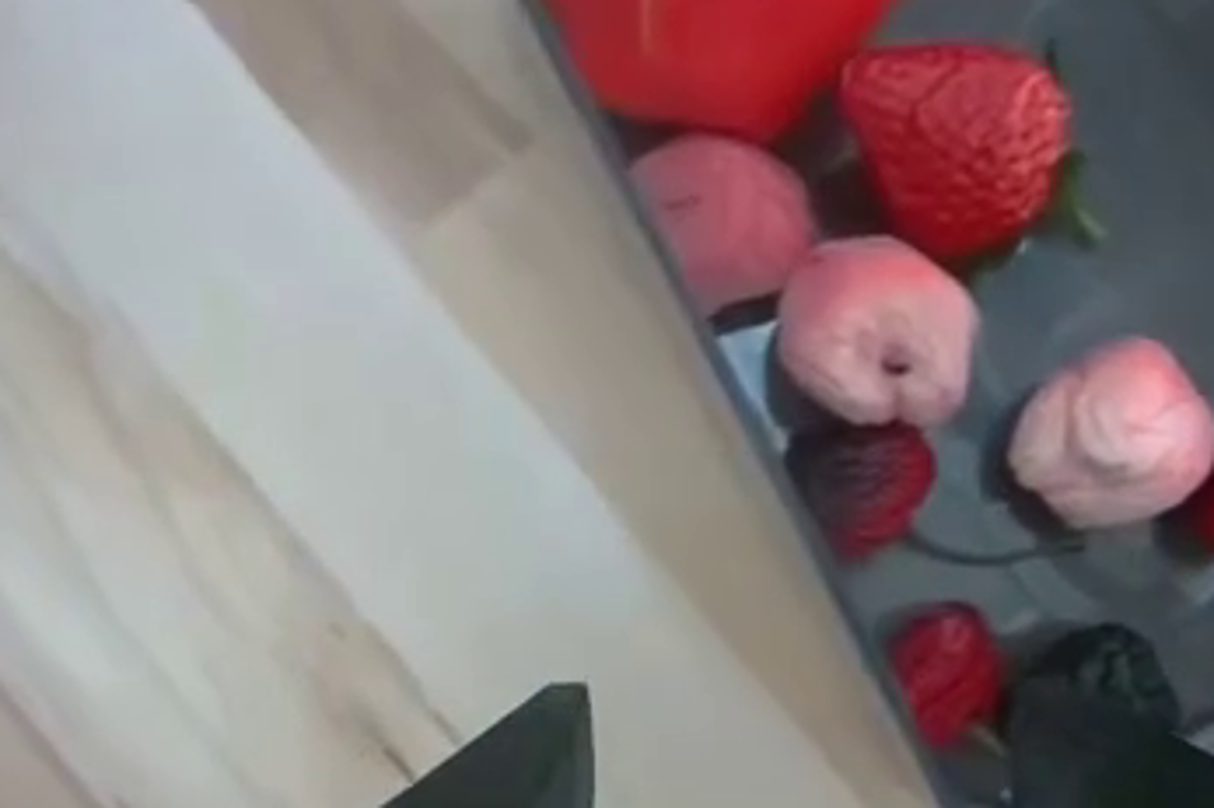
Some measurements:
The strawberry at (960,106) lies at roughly 166 mm from the camera.
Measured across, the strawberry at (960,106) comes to 31 mm.
